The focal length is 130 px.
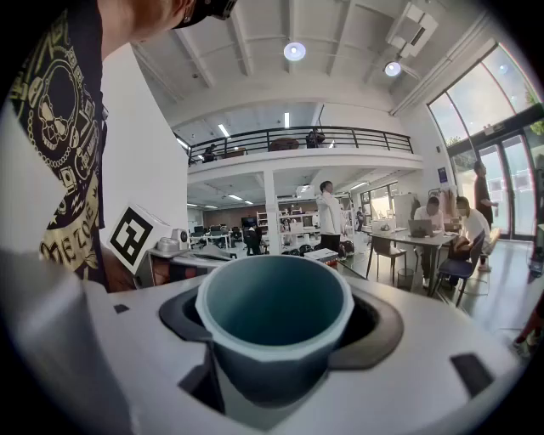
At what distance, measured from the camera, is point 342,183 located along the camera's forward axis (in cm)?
542.0

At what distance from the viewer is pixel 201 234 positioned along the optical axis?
20.384 ft

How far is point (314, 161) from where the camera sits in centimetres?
303.3

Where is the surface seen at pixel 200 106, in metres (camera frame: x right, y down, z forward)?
(-2.659, -3.769, 3.322)

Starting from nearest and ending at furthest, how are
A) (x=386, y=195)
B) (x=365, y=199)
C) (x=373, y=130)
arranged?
(x=373, y=130) → (x=386, y=195) → (x=365, y=199)

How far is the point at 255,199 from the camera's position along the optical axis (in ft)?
21.64

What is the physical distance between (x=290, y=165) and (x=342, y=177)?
2.80m

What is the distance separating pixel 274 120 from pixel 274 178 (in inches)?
121.91

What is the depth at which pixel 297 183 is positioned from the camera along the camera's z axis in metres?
5.23

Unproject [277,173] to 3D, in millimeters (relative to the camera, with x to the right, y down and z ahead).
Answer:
(44, -1324, 4096)

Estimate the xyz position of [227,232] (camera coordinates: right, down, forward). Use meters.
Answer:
(-2.579, 0.962, 6.519)

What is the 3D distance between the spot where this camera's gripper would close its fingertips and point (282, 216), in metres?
3.03

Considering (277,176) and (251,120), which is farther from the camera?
(251,120)

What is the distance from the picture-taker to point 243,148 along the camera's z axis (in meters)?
3.49

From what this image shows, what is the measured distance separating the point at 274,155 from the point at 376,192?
5899mm

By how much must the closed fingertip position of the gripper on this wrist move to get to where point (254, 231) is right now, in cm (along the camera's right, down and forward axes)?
(-56.9, 41.0, 327.7)

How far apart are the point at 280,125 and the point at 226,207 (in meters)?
5.21

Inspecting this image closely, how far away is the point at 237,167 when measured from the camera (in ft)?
10.36

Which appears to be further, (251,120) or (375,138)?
(251,120)

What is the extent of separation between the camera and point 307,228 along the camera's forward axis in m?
3.29

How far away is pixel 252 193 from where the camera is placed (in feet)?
19.78

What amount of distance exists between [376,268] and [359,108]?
5.01m

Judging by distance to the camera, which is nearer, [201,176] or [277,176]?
[201,176]

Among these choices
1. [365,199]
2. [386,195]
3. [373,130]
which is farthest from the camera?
[365,199]

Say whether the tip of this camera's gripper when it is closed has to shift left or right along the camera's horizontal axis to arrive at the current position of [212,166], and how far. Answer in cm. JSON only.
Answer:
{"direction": "left", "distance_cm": 171.8}

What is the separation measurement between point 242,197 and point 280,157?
11.964ft

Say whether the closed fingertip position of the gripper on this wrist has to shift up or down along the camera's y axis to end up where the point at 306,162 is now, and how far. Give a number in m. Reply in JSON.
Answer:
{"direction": "up", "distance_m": 1.342}
